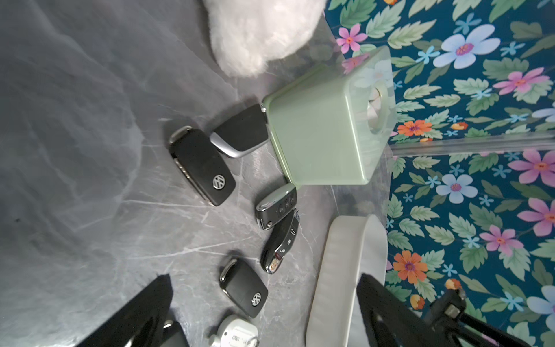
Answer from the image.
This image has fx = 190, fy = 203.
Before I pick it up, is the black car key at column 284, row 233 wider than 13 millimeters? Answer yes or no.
Yes.
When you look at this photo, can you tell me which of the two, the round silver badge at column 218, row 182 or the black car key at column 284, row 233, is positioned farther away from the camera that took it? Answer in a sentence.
The black car key is farther.
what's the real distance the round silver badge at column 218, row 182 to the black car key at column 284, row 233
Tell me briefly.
Close to 109 millimeters.
